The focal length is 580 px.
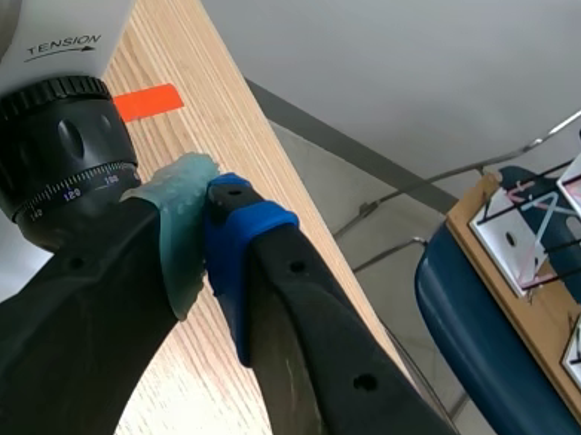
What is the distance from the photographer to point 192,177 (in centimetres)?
12.1

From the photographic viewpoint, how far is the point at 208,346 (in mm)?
364

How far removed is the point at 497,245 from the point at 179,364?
2.655ft

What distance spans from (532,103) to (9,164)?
129.7 centimetres

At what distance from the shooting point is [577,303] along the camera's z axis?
3.705 feet

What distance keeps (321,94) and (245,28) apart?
0.826ft

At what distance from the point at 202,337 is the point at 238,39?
39.86 inches

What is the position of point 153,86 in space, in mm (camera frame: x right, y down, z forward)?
(-98, -94, 409)

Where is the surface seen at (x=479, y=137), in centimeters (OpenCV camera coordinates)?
(45.8, -19.7, 143.1)

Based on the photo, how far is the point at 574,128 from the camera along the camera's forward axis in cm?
125.2

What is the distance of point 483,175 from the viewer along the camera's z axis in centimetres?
113.0

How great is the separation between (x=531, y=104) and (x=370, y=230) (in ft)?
1.679

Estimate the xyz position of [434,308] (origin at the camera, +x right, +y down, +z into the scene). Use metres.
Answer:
(0.233, 0.146, 0.966)

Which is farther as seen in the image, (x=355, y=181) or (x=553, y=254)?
(x=355, y=181)

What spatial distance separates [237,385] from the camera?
36.7cm

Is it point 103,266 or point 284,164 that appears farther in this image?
point 284,164

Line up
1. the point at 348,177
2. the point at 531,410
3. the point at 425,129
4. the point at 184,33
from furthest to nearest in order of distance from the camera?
the point at 348,177, the point at 425,129, the point at 531,410, the point at 184,33

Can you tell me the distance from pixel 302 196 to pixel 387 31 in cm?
84.3

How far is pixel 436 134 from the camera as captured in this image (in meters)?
1.445

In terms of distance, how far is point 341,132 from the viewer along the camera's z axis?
1.495 metres

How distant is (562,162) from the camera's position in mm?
1356

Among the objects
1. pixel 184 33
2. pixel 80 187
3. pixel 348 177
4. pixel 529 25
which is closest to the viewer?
pixel 80 187

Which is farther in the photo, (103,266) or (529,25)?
(529,25)
